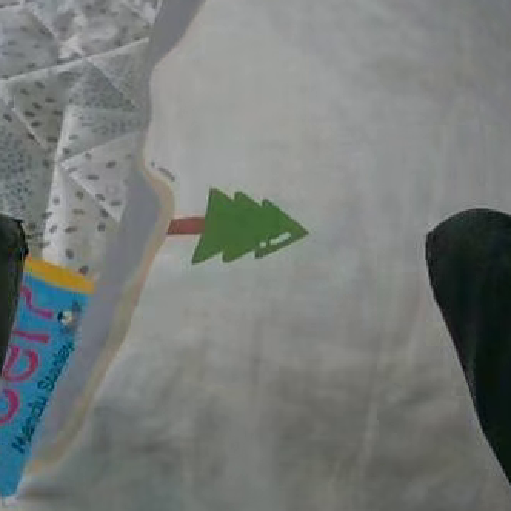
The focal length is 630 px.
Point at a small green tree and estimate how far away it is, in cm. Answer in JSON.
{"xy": [236, 228], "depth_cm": 26.6}
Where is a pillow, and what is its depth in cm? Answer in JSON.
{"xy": [367, 79], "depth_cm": 30.8}
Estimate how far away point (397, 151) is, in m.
0.28
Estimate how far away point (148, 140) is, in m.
0.36
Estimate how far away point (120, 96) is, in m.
0.54
